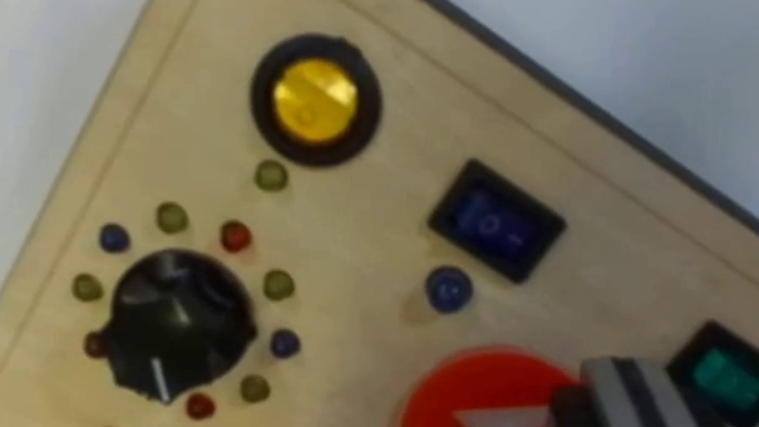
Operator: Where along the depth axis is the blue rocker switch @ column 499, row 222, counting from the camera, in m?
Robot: about 0.164 m
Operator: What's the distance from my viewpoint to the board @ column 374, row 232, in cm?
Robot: about 16.6 cm
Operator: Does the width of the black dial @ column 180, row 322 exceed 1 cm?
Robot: yes
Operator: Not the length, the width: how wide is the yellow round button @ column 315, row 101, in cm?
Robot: about 1.5 cm
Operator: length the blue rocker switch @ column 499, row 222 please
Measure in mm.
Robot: about 21 mm
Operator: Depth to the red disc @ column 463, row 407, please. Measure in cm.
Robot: about 17.7 cm
